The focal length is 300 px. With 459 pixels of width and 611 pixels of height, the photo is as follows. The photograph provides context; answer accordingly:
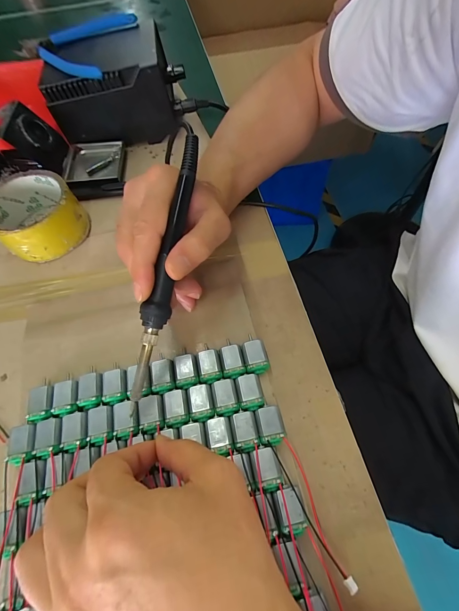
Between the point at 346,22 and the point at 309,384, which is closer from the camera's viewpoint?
the point at 309,384

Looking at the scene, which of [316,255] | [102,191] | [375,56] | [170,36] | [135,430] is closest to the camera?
[135,430]

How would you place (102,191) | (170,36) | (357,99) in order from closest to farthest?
(357,99) → (102,191) → (170,36)

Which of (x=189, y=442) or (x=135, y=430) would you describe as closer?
(x=189, y=442)

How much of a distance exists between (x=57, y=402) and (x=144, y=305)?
0.109m

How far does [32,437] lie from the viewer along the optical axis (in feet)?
0.747

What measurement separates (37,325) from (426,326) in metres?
0.377

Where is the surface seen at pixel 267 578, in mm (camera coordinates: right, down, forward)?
(16, 117, 129)

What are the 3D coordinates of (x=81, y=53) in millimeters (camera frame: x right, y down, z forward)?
(-185, -316, 373)

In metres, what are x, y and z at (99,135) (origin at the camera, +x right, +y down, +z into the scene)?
(-0.167, -0.219, 0.385)

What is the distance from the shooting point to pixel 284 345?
0.863 feet

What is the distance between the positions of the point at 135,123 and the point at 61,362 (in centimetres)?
30.1

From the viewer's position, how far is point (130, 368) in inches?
9.73

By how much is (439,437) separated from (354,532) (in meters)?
0.154

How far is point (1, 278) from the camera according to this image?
311 mm

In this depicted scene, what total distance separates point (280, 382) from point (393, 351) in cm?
17.8

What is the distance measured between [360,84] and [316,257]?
0.664ft

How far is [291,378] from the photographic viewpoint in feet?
0.821

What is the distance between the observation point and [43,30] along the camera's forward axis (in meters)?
0.658

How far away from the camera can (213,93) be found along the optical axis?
599 mm

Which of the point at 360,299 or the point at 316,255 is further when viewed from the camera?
the point at 316,255

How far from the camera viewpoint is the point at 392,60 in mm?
248

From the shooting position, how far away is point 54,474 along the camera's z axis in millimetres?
215
